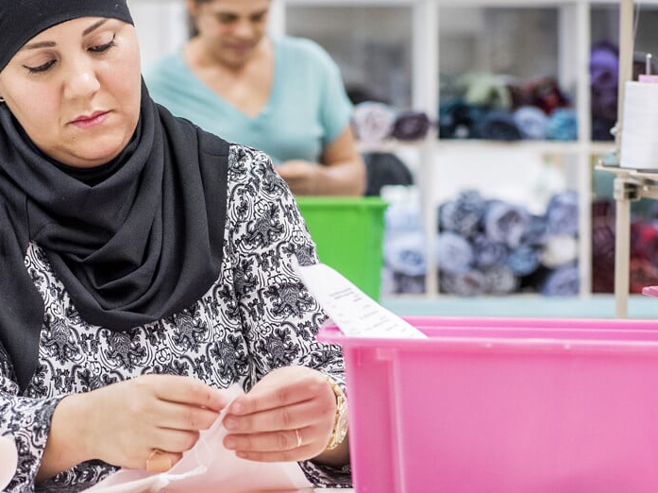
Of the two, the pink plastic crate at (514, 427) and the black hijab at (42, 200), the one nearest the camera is the pink plastic crate.
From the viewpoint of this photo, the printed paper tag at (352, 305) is 2.15 m away.
